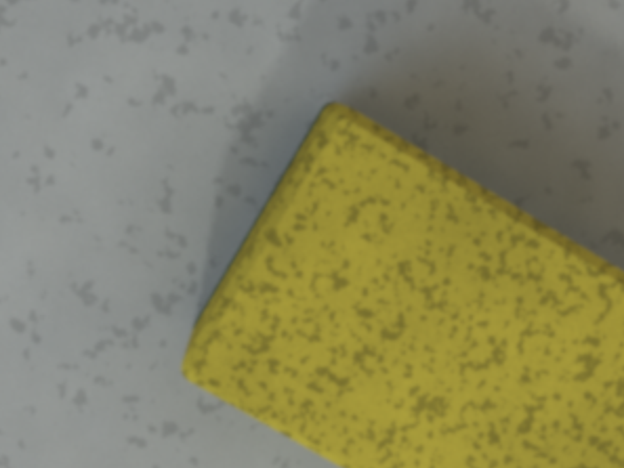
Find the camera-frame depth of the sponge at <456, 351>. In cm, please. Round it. 19 centimeters
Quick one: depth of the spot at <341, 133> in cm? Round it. 18 centimeters
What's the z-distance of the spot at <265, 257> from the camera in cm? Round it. 18 centimeters
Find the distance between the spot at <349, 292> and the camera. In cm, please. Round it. 19 centimeters
